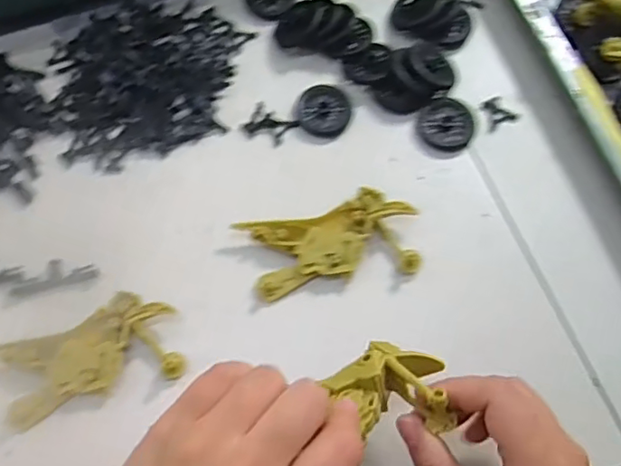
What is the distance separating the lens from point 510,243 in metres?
0.349

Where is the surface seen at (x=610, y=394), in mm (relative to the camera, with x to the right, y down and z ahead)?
(164, 88, 316)

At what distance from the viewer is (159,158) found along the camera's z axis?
1.216 ft

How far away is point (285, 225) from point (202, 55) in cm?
13.4

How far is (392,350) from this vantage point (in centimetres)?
28.4

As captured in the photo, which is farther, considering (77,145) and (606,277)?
(77,145)

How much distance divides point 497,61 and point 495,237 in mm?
126

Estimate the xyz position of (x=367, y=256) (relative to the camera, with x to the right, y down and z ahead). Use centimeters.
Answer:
(3.4, 1.4, 34.4)

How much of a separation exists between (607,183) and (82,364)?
0.322 m

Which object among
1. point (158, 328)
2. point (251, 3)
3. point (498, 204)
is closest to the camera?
point (158, 328)

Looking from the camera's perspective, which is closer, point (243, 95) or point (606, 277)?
point (606, 277)

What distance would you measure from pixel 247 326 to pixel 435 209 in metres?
0.136

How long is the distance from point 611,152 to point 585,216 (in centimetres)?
4.0

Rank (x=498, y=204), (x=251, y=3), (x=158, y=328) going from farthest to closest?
(x=251, y=3) → (x=498, y=204) → (x=158, y=328)

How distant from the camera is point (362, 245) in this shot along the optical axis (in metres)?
0.335

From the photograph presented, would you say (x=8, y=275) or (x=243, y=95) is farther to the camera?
(x=243, y=95)

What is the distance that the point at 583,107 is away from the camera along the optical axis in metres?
0.353

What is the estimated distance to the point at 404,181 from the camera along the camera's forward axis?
36.6 centimetres

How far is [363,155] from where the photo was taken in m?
0.369

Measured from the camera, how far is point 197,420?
0.220 metres

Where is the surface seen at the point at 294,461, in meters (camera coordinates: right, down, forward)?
(-0.006, 0.084, 0.212)

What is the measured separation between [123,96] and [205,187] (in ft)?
0.263

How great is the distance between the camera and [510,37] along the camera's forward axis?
15.68 inches
